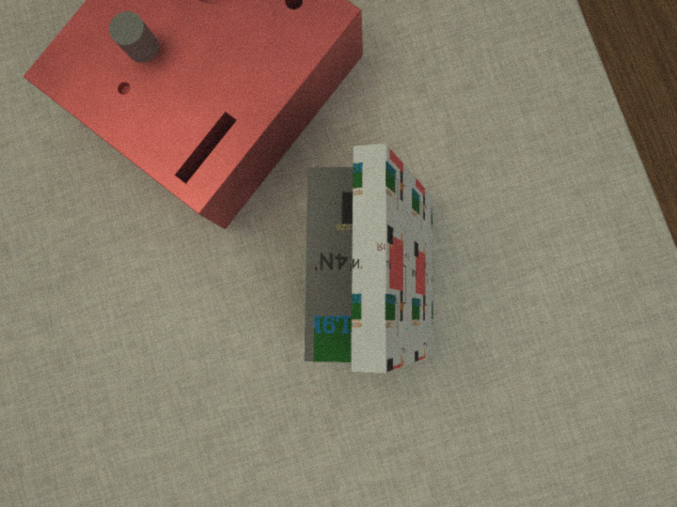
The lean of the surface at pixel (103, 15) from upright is 90°.
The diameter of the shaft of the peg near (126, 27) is 2 cm.
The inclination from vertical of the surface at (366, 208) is 74°.
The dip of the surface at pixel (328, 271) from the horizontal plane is 0°.
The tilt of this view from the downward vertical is 7°.
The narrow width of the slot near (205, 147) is 1 cm.
